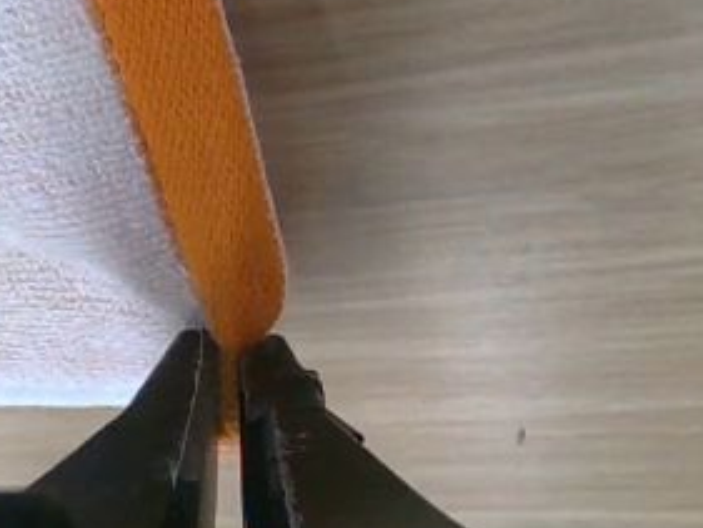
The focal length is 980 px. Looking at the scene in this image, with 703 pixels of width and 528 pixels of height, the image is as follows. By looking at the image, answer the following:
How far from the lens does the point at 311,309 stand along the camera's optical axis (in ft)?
0.537

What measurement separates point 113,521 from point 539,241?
9.1 centimetres

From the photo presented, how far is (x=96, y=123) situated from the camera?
0.454ft

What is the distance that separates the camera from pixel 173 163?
13.0 cm

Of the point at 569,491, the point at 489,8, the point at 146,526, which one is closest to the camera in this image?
the point at 146,526

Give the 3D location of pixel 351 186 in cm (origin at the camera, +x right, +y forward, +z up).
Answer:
(0.0, 14.6, 1.1)

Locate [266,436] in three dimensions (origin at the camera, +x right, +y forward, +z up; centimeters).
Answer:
(-0.9, 10.5, -1.8)

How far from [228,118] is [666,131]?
0.058 metres

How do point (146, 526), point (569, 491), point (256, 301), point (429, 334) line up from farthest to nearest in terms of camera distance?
point (569, 491) → point (429, 334) → point (256, 301) → point (146, 526)

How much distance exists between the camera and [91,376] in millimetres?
177

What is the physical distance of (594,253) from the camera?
0.151 m

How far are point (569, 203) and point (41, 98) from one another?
0.253ft

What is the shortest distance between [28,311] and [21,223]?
0.023m

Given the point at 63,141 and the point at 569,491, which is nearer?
the point at 63,141

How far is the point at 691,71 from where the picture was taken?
0.129 metres

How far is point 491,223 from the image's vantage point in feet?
0.487

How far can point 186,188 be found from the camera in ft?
0.434

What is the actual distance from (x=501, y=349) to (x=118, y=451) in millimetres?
87

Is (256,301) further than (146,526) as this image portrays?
Yes

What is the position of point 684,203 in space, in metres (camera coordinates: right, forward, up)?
(0.046, 0.143, 0.009)

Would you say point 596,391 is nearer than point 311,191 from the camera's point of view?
No

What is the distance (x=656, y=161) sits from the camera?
13.9cm

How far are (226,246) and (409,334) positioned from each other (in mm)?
41
